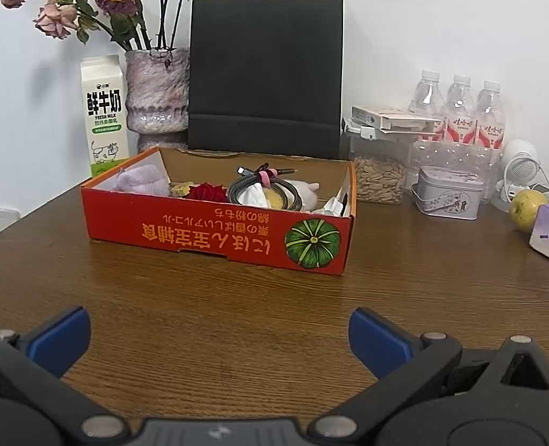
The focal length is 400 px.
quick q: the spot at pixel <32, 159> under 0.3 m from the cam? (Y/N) N
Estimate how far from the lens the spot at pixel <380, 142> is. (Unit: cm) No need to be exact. 60 cm
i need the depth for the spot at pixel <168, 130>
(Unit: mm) 641 mm
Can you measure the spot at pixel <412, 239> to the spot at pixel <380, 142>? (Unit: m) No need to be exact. 0.17 m
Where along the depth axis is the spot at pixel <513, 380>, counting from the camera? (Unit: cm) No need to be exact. 8 cm
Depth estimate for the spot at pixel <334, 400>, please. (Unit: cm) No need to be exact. 27 cm
